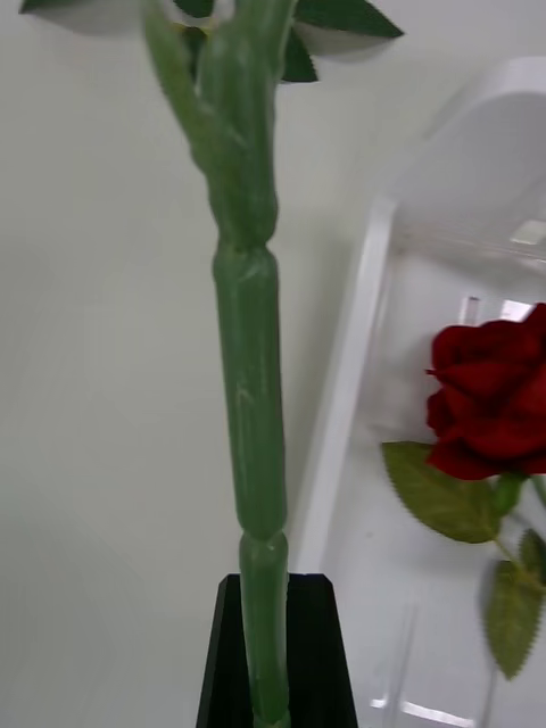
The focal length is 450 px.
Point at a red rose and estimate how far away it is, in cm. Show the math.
Location: (491, 400)
Edges: (486, 323), (486, 476)
Size in pixels = 476 − 323 = 153 px
Physical size ≈ 7.5 cm
Distance from the camera = focal length × physical size ÷ size in pixels = 450 × 7.5 ÷ 153 = 22.1 cm
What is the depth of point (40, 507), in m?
0.279
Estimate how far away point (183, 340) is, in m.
0.280
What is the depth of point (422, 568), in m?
0.249
